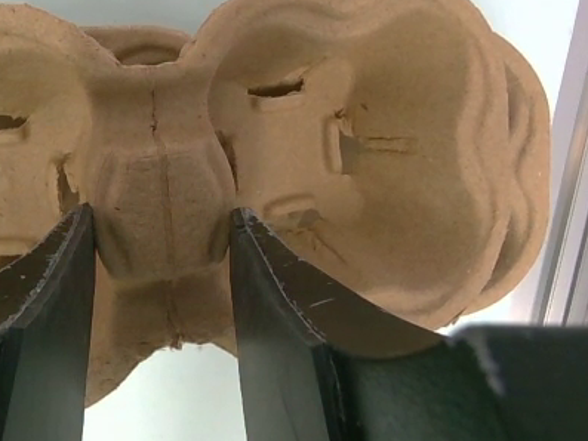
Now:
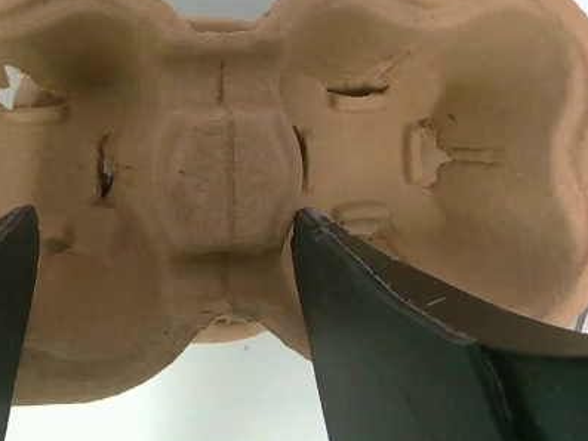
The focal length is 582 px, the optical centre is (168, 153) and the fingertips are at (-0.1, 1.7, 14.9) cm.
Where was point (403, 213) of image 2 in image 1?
[327, 202]
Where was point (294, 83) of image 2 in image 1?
[220, 95]
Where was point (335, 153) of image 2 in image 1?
[260, 152]
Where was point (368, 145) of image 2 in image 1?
[290, 141]
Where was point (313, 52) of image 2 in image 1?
[236, 64]
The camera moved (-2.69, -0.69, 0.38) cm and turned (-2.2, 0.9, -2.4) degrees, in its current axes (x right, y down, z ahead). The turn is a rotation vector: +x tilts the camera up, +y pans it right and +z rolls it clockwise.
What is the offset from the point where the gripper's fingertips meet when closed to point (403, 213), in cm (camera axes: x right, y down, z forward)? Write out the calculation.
Match in image 1: (327, 202)
Lens distortion: small
Corrected for the turn = (327, 202) rotated by (2.2, -0.9, 2.4) degrees = (315, 186)
Disparity in x = 315 - 403 = -88 px
Pixels from centre = 315 - 168 = 147 px
Depth = (focal length * move right - pixels from centre * move ahead) / disparity = (582 * (-2.69) - 147 * 0.38) / (-88) = (-1565.58 - 55.86) / (-88) = -1621.44 / (-88) = 18.4 cm
Right of the camera = (x - centre x) * depth / focal length = (403 - 168) * 18.4 / 582 = 7.4 cm
Down from the camera = (y - centre y) * depth / focal length = (213 - 153) * 18.4 / 582 = 1.9 cm
From the fingertips = (right, down, depth) - fingertips = (7.4, 1.9, 18.4) - (-0.1, 1.7, 14.9) = (7.5, 0.2, 3.5) cm
Between the fingers? no
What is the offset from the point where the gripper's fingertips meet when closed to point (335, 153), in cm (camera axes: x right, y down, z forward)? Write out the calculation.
Match in image 1: (260, 152)
Lens distortion: small
Corrected for the turn = (260, 152) rotated by (2.2, -0.9, 2.4) degrees = (251, 133)
Disparity in x = 251 - 335 = -84 px
Pixels from centre = 251 - 168 = 83 px
Depth = (focal length * move right - pixels from centre * move ahead) / disparity = (582 * (-2.69) - 83 * 0.38) / (-84) = (-1565.58 - 31.54) / (-84) = -1597.12 / (-84) = 19.0 cm
Right of the camera = (x - centre x) * depth / focal length = (335 - 168) * 19.0 / 582 = 5.5 cm
Down from the camera = (y - centre y) * depth / focal length = (153 - 153) * 19.0 / 582 = 0.0 cm
From the fingertips = (right, down, depth) - fingertips = (5.5, 0.0, 19.0) - (-0.1, 1.7, 14.9) = (5.6, -1.7, 4.1) cm
Between the fingers? no
